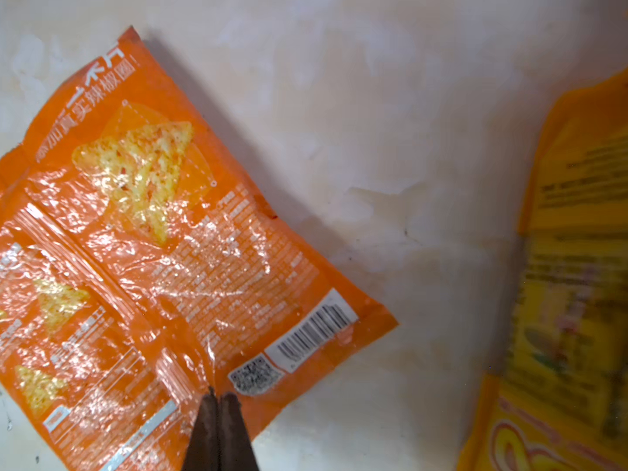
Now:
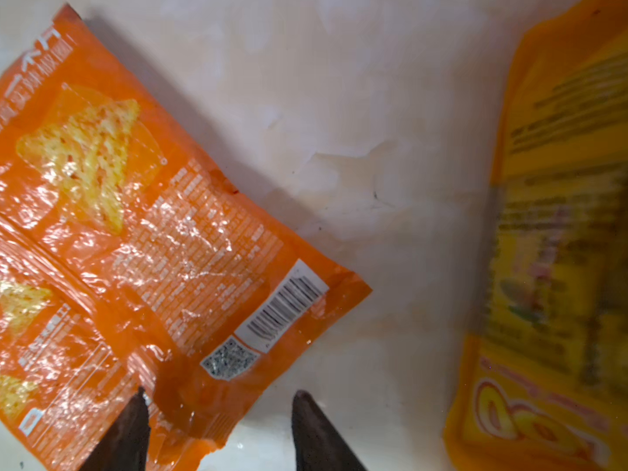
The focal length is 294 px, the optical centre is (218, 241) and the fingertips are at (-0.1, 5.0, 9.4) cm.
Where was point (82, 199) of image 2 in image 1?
[129, 210]
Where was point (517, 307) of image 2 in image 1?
[541, 355]
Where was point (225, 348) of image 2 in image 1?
[254, 364]
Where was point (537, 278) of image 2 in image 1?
[564, 330]
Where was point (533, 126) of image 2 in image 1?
[565, 185]
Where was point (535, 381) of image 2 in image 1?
[555, 428]
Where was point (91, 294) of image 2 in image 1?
[127, 300]
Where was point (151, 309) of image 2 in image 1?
[185, 320]
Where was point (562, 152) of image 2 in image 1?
[594, 214]
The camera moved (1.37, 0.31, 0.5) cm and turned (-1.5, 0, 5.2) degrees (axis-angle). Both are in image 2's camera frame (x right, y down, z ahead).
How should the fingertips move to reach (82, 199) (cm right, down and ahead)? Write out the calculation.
Match in image 1: (129, 210)
Lens distortion: small
With the camera's turn undone = (129, 210) rotated by (1.5, 0, -5.2) degrees = (126, 210)
Disparity in x = 126 − 82 = 44 px
Pixels from centre = 126 − 218 = -92 px
Depth = (focal length × move right − pixels from centre × move ahead) ÷ disparity = (294 × 1.37 − (-92) × 0.5) ÷ 44 = (402.78 − (-46)) ÷ 44 = 448.78 ÷ 44 = 10.2 cm
Right of the camera = (x − centre x) × depth ÷ focal length = (82 − 218) × 10.2 ÷ 294 = -4.7 cm
Down from the camera = (y − centre y) × depth ÷ focal length = (199 − 241) × 10.2 ÷ 294 = -1.5 cm
Offset = (right, down, depth) − fingertips = (-4.7, -1.5, 10.2) − (-0.1, 5.0, 9.4) = (-4.6, -6.5, 0.8) cm
Is that point where the fingertips would close? no
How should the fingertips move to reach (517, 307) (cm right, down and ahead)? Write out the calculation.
Match in image 1: (541, 355)
Lens distortion: small
With the camera's turn undone = (541, 355) rotated by (1.5, 0, -5.2) degrees = (547, 317)
Disparity in x = 547 − 517 = 30 px
Pixels from centre = 547 − 218 = 329 px
Depth = (focal length × move right − pixels from centre × move ahead) ÷ disparity = (294 × 1.37 − 329 × 0.5) ÷ 30 = (402.78 − 164.5) ÷ 30 = 238.28 ÷ 30 = 7.9 cm
Right of the camera = (x − centre x) × depth ÷ focal length = (517 − 218) × 7.9 ÷ 294 = 8.0 cm
Down from the camera = (y − centre y) × depth ÷ focal length = (307 − 241) × 7.9 ÷ 294 = 1.8 cm
Offset = (right, down, depth) − fingertips = (8.0, 1.8, 7.9) − (-0.1, 5.0, 9.4) = (8.1, -3.2, -1.5) cm
Is that point where the fingertips would close? no
